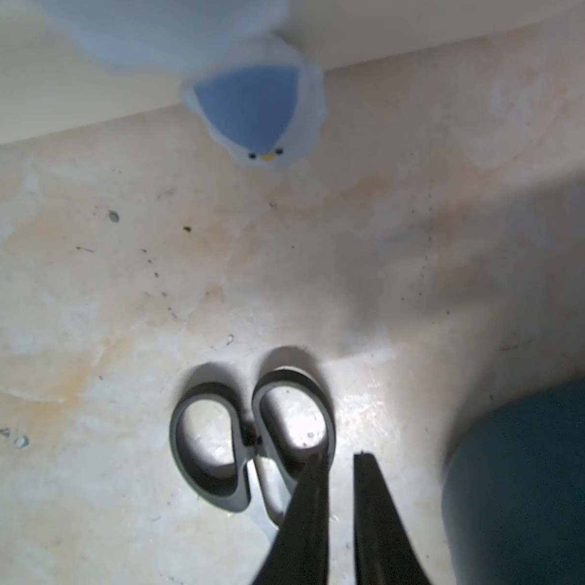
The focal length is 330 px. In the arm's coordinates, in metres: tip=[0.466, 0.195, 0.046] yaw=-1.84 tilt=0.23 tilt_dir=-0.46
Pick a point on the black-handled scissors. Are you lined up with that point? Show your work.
Black-handled scissors: pixel (261, 439)
Where the gripper would land: (330, 413)
Error right in the picture ≈ -0.027 m
Error up in the picture ≈ -0.012 m
Picture right, in the arm's axes = (cos(yaw), sin(yaw)) = (cos(-1.84), sin(-1.84)) = (-0.266, -0.964)
Picture up, in the arm's axes = (-sin(yaw), cos(yaw)) = (0.964, -0.266)
Move = error right * picture right + error up * picture up = -0.027 * (-0.266, -0.964) + (-0.012) * (0.964, -0.266) = (-0.004, 0.029) m
Goal = tip + move = (0.466, 0.195) + (-0.004, 0.029) = (0.462, 0.224) m
Length of the move = sqrt((-0.004)^2 + 0.029^2) = 0.029 m
Lined up (within 0.02 m)? 0.029 >= 0.02, so no
